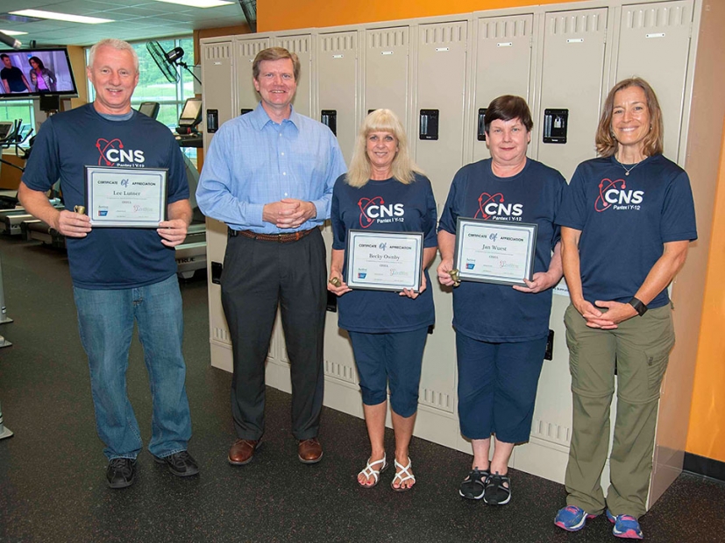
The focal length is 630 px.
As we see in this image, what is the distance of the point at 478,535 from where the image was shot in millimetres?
2432

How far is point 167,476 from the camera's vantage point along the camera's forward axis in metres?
2.84

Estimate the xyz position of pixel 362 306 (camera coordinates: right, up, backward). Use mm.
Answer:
(0, -142, -2576)

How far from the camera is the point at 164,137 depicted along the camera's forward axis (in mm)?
2631

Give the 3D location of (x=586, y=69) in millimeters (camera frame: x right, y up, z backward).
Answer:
(907, 820, -2549)

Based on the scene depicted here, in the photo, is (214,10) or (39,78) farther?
(214,10)

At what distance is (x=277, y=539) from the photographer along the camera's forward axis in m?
2.39

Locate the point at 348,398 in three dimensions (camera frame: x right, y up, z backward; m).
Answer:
(-0.08, -0.72, -3.56)

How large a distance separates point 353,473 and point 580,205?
61.3 inches

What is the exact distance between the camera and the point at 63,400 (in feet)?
12.0

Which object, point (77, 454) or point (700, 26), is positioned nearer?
point (700, 26)

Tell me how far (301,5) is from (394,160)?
7.23ft

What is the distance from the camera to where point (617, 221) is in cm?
223

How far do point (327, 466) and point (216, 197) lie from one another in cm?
134

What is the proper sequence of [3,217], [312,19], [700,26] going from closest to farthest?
1. [700,26]
2. [312,19]
3. [3,217]

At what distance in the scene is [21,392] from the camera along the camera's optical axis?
379 centimetres

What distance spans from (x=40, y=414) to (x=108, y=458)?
2.92 feet

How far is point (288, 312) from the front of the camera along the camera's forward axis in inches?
112

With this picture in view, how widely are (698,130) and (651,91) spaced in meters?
0.37

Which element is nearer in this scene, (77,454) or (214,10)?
(77,454)

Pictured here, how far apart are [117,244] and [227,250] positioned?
49cm

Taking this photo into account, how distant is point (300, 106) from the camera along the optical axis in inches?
139

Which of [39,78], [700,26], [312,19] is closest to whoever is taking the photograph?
[700,26]
